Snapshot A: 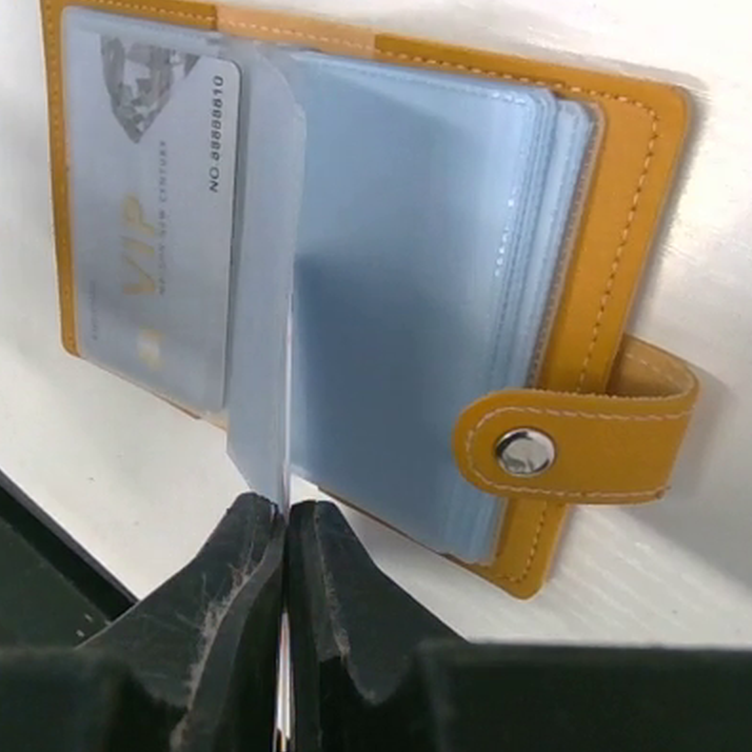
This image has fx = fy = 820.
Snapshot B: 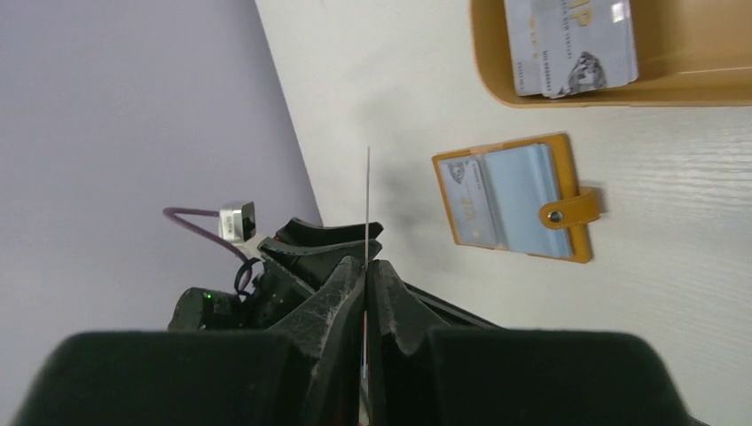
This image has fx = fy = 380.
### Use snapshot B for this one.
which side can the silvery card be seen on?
right

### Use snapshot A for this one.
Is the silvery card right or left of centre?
left

